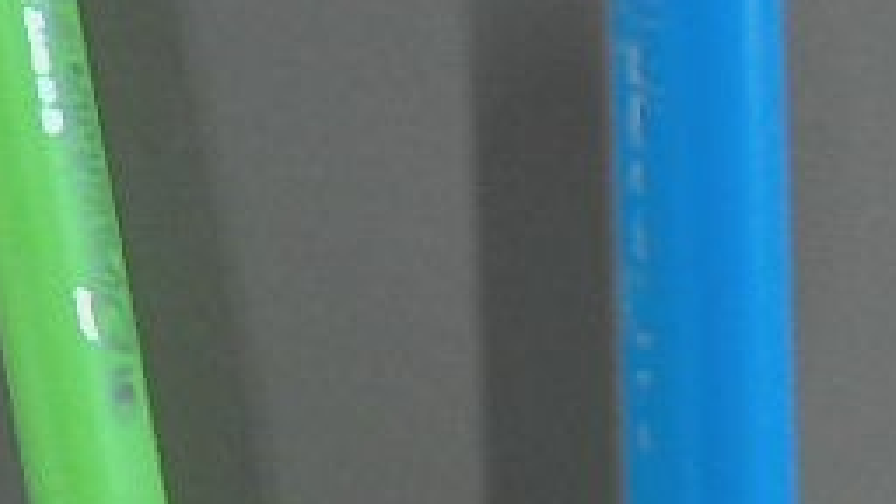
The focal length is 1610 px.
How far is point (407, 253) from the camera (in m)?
0.193
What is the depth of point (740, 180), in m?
0.139
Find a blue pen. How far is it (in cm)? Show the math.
Pixel: (701, 187)
Edges: (617, 255), (788, 250)
Size in pixels = sqrt((788 - 617)^2 + (255 - 250)^2) = 171 px
True size ≈ 1.5 cm
Depth = focal length * true size / size in pixels = 1610 * 1.5 / 171 = 14.1 cm
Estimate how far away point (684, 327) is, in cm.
14.0
